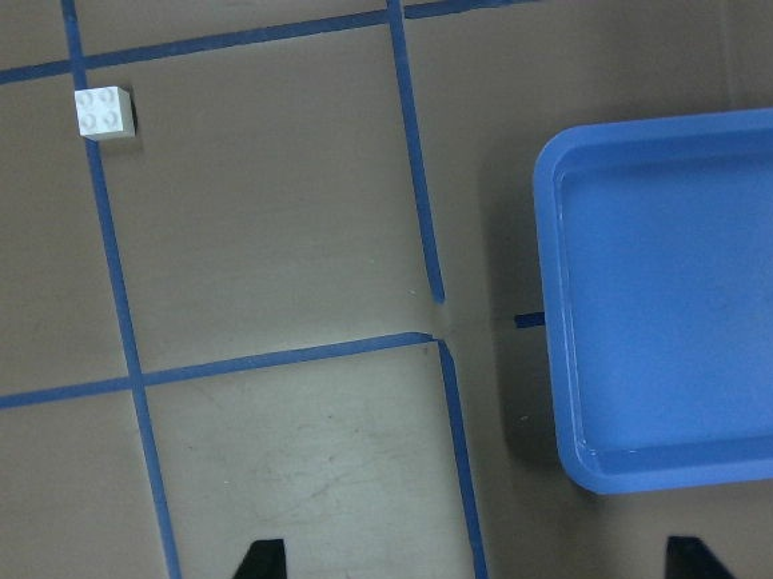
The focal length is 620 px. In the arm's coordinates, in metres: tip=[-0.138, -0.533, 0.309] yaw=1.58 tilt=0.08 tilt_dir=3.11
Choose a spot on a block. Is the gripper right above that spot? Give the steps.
Block: pixel (104, 114)
Spot straight below the gripper: (449, 382)
Gap right in the image ≈ -0.244 m
Gap up in the image ≈ 0.204 m
Image right, in the arm's axes = (cos(yaw), sin(yaw)) = (cos(1.58), sin(1.58)) = (-0.009, 1.000)
Image up, in the arm's axes = (-sin(yaw), cos(yaw)) = (-1.000, -0.009)
Move = gap right × image right + gap up × image up = -0.244 × (-0.009, 1.000) + 0.204 × (-1.000, -0.009) = (-0.202, -0.246) m
New position = tip + move = (-0.138, -0.533) + (-0.202, -0.246) = (-0.340, -0.779) m
Distance to move = √((-0.202)² + (-0.246)²) = 0.318 m
Lined up (within 0.02 m)? 0.318 ≥ 0.02, so no
